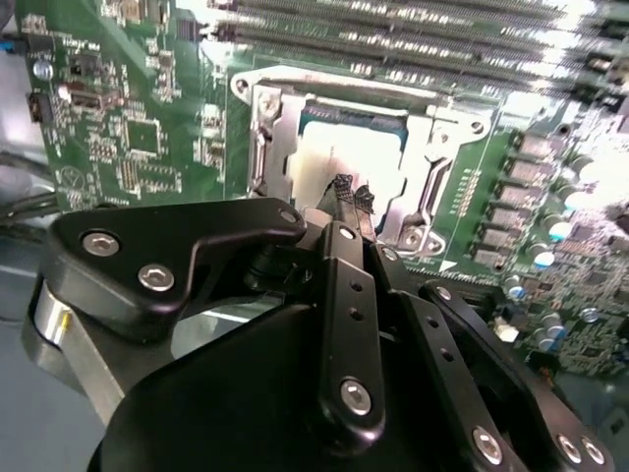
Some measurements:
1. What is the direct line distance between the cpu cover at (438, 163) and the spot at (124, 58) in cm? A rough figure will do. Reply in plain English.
The distance from the cpu cover at (438, 163) to the spot at (124, 58) is 13 cm.
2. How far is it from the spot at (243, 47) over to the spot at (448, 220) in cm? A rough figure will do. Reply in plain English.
Measured in 3D, the distance from the spot at (243, 47) to the spot at (448, 220) is 11 cm.
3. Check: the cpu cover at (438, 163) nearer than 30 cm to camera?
Yep
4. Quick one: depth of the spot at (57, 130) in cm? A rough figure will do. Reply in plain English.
The spot at (57, 130) has a depth from the camera of 18 cm.
